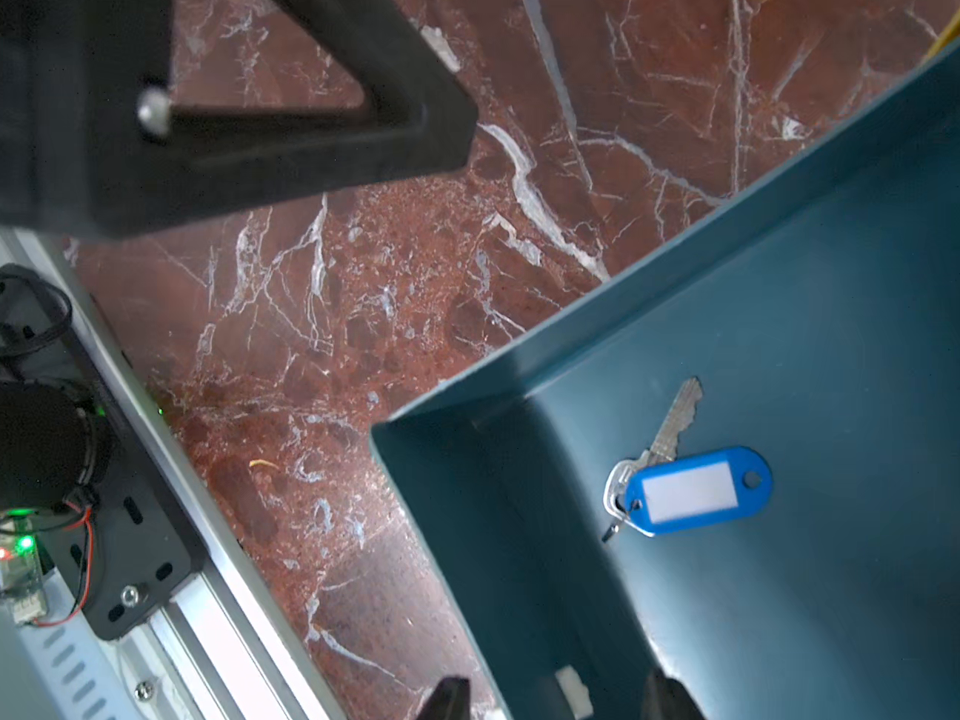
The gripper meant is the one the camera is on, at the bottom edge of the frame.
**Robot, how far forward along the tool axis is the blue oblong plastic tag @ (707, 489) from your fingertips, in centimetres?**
7.9 centimetres.

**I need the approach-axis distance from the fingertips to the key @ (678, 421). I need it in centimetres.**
9.1 centimetres.

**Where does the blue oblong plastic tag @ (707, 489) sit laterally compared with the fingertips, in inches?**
Right 2.0 inches.

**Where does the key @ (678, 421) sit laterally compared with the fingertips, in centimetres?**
Right 4.1 centimetres.

